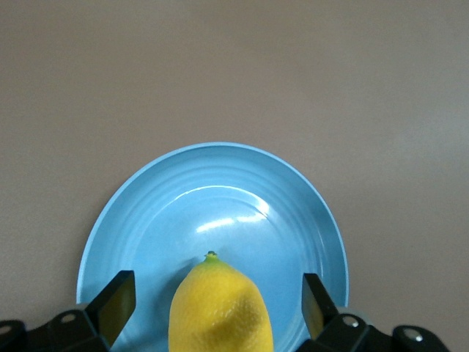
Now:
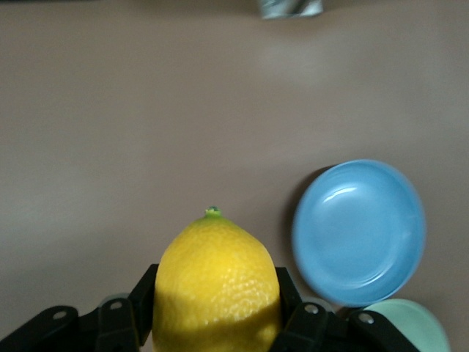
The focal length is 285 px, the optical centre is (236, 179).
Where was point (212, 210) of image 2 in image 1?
moved
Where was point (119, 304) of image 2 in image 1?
on the gripper
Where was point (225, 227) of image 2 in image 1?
moved
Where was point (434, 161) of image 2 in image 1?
[350, 150]
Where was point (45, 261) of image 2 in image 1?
out of view
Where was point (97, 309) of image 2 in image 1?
on the gripper
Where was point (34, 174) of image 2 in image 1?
out of view
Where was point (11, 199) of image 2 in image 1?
out of view
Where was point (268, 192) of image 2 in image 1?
[43, 209]
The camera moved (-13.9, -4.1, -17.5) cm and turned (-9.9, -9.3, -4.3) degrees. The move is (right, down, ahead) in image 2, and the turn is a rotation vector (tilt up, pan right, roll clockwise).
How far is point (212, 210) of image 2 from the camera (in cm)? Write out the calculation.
In image 1: it moved, so can't triangulate
Depth: about 14.7 cm
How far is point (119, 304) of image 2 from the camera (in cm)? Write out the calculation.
In image 1: it moves with the camera, so can't triangulate
Depth: about 11.4 cm
